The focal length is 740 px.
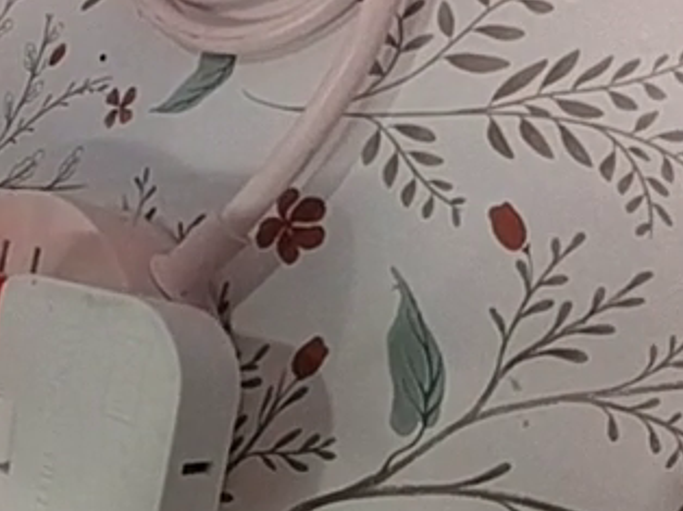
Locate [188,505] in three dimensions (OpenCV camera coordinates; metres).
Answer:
(-0.024, 0.041, 0.114)

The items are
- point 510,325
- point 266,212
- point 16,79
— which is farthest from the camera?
point 16,79

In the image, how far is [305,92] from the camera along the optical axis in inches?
6.55

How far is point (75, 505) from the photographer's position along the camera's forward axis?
4.59 inches

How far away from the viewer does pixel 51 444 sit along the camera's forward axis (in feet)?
0.398

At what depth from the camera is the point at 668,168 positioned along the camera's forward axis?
12.7 centimetres

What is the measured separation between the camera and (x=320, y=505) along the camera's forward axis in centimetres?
14.7

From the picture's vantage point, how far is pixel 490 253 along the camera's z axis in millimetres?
140

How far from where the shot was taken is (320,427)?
0.493ft

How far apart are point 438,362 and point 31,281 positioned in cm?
7.9

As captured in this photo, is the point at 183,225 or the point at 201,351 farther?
the point at 183,225

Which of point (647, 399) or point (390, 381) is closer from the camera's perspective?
point (647, 399)

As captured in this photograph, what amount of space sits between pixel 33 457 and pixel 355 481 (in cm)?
6.3

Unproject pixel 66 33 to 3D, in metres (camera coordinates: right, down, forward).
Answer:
(-0.083, -0.070, 0.212)

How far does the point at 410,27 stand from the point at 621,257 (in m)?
0.067

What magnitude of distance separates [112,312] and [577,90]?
0.095 m

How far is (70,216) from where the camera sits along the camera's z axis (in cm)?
15.3
